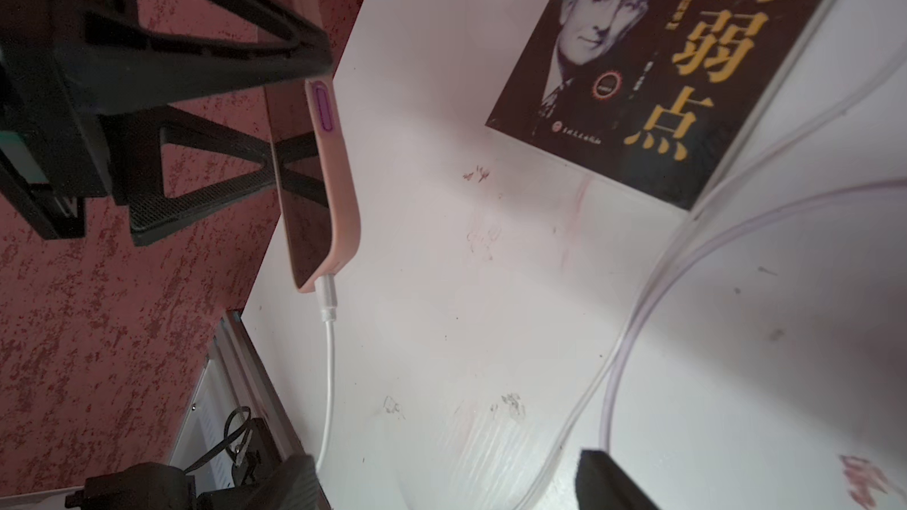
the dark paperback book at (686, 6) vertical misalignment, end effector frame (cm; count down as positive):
-10.7
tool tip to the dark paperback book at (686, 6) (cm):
23.1
